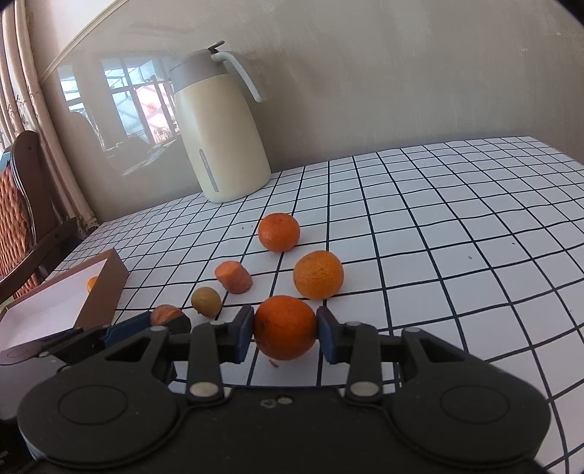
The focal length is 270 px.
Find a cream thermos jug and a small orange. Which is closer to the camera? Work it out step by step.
Cream thermos jug: at (222, 140), depth: about 40.7 cm
Small orange: at (284, 323), depth: about 12.0 cm
Comparison: 12.0 < 40.7
Answer: small orange
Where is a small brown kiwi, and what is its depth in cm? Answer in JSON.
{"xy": [205, 300], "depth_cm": 22.1}
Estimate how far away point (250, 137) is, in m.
0.431
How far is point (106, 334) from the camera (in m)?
0.162
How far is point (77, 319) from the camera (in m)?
0.201
